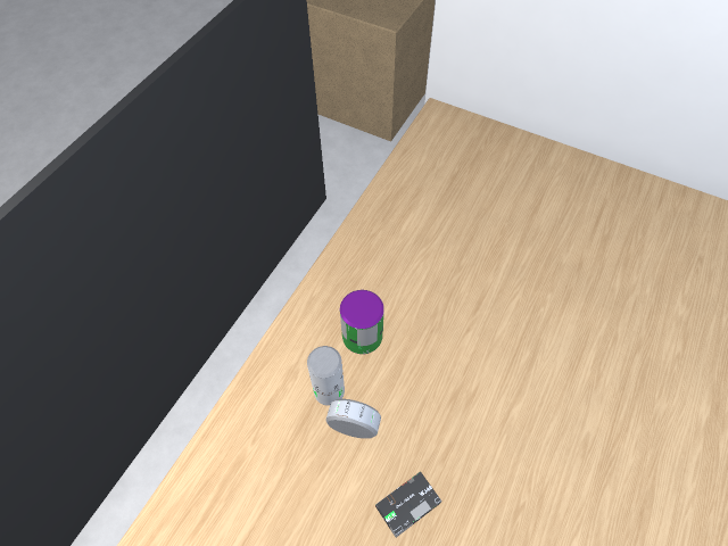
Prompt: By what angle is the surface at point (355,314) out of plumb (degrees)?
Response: 90°.

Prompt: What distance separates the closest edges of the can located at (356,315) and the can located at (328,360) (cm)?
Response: 5.6 cm.

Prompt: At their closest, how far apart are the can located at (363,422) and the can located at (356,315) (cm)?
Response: 11.0 cm.

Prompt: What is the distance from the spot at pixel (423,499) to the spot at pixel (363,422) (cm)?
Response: 14.8 cm.

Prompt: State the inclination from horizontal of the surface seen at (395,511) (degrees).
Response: 0°.

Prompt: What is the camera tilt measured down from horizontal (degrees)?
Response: 58°.

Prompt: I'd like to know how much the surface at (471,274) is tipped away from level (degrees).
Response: 0°.

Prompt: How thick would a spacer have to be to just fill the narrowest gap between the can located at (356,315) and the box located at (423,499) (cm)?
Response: 22.2 cm.

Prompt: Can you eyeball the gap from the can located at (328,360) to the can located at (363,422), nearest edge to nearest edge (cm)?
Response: 1.0 cm.

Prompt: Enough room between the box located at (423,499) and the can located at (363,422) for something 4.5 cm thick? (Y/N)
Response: Y.

